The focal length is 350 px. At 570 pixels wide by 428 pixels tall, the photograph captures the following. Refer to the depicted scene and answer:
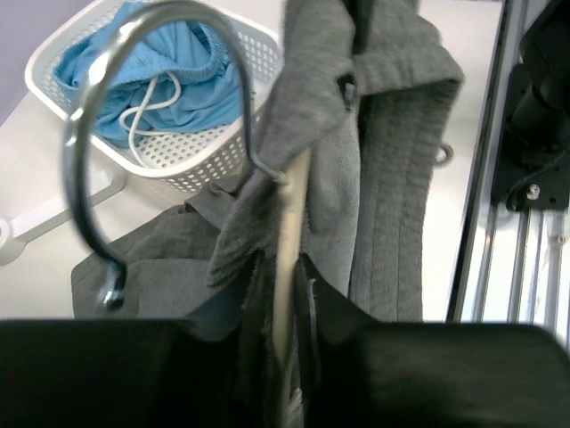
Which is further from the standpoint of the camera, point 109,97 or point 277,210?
point 109,97

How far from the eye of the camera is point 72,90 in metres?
0.427

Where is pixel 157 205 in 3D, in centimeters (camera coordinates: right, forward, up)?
(-16.5, 44.4, 1.5)

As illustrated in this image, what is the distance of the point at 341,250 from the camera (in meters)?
0.154

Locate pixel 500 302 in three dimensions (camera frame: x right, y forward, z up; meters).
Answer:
(0.206, 0.331, -0.082)

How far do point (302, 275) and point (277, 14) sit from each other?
57.1 centimetres

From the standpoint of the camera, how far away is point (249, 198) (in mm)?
123

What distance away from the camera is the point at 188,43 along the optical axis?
43.5cm

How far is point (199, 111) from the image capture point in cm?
45.8

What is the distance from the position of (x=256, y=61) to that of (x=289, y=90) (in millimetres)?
397

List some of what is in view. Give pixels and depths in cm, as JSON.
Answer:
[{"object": "white drawstring", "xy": [137, 119], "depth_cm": 43.7}]

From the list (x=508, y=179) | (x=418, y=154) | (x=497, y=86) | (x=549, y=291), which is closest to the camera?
(x=418, y=154)

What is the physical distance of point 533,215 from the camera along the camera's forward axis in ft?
1.180

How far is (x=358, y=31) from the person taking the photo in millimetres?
140

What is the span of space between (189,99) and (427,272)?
1.168 feet

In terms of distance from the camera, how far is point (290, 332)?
11.2cm

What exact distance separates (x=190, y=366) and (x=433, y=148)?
0.601 ft

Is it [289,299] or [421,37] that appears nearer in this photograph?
[289,299]
